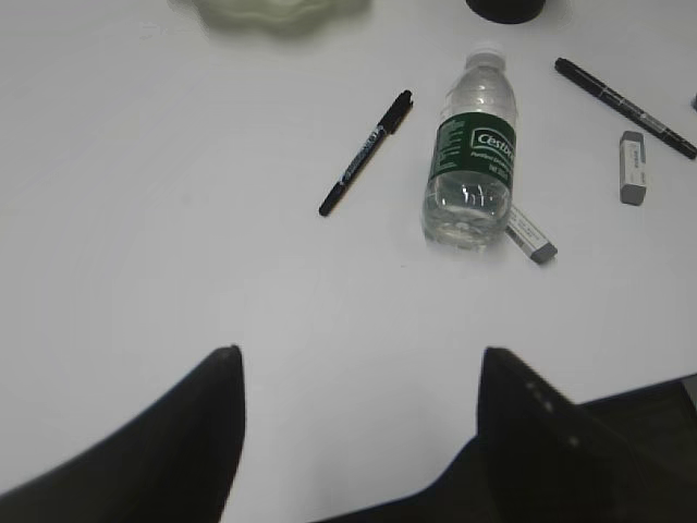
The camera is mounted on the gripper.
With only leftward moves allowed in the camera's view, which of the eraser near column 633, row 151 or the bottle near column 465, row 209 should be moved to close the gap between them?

The eraser

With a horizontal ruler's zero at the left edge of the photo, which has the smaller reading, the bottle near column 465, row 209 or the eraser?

The bottle

